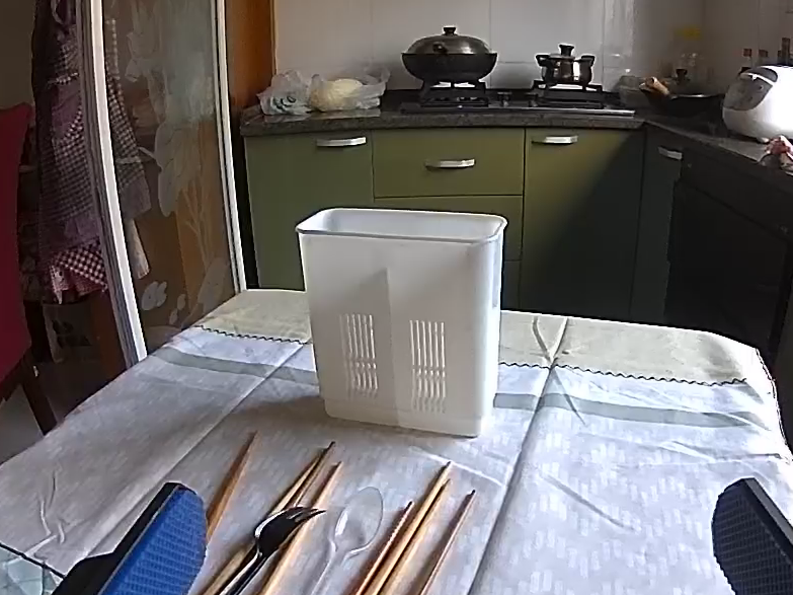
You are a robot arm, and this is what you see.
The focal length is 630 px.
Would the robot find the white slotted utensil holder at (402, 318) too wide for its fingers, which open to 3 inches?
Answer:
Yes.
Pick the black plastic fork at (240, 590) as your reference: is the white slotted utensil holder at (402, 318) to the left or to the right in the frame?
Answer:
Right.
Measured from the white slotted utensil holder at (402, 318), is the black plastic fork at (240, 590) up or down in the camera frame?
Answer:
Down.
